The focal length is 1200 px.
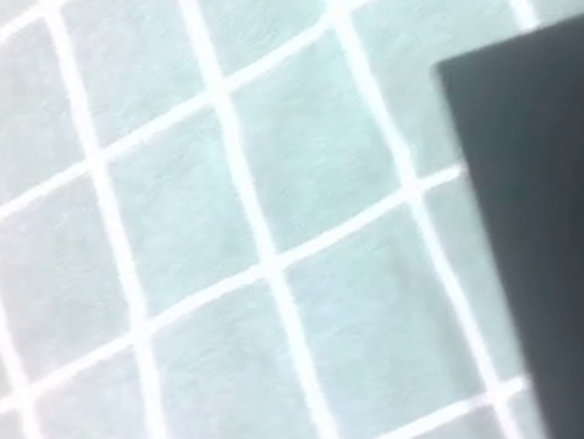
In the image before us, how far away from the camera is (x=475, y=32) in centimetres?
30.9

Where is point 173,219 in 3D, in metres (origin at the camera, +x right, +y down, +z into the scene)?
(-0.033, 0.000, 0.344)

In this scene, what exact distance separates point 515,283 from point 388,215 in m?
0.073

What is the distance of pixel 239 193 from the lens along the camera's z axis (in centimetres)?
33.5

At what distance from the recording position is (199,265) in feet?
1.102

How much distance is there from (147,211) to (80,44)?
6.3 centimetres

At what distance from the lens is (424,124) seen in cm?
31.1

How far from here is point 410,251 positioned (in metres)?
0.304

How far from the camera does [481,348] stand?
28.8 centimetres

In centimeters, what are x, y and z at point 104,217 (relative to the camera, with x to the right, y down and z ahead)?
(-5.4, -0.1, 35.7)

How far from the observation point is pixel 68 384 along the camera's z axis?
349mm

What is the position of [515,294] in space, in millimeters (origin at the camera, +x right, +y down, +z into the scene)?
(45, 15, 240)

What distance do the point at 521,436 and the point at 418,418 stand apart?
0.027m

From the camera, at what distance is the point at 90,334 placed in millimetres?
349

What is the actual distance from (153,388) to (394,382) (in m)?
0.072

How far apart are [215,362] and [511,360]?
84 mm

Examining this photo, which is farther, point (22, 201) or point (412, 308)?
point (22, 201)

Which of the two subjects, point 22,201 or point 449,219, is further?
point 22,201

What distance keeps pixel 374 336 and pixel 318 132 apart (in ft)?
0.195

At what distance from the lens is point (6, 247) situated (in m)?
0.373
